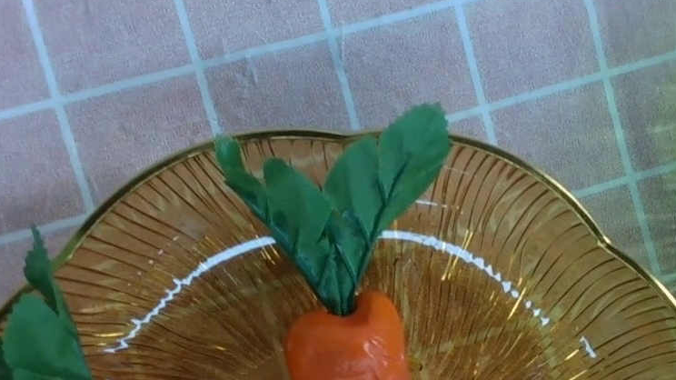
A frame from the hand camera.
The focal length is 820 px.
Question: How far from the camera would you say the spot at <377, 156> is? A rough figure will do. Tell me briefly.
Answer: The distance from the camera to the spot at <377, 156> is 0.25 m.

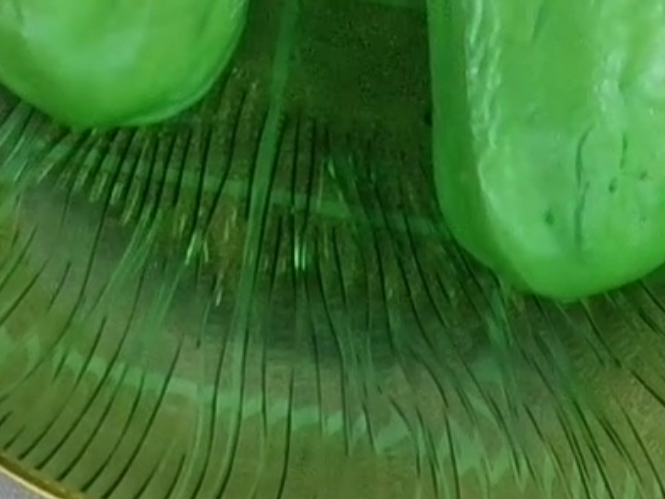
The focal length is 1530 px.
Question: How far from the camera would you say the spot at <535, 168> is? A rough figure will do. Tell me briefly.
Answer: The distance from the camera to the spot at <535, 168> is 0.23 m.

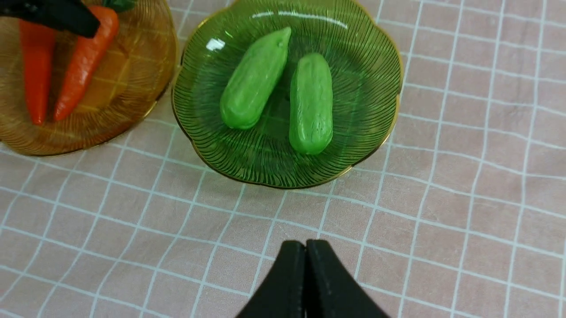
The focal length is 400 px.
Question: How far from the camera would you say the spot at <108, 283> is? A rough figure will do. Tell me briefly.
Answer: The distance from the camera to the spot at <108, 283> is 0.41 m.

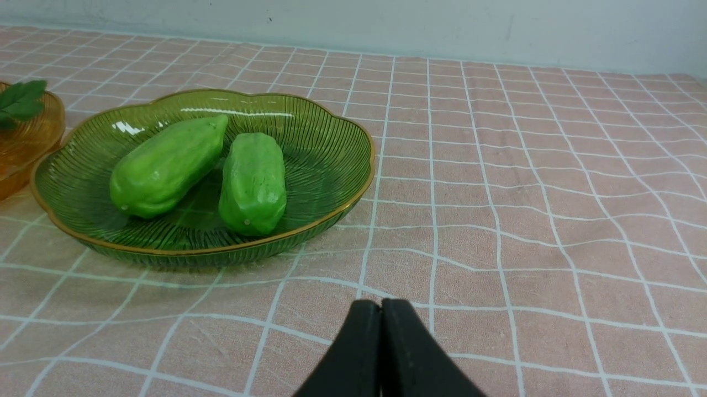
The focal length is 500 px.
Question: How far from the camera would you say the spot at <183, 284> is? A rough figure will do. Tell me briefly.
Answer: The distance from the camera to the spot at <183, 284> is 0.32 m.

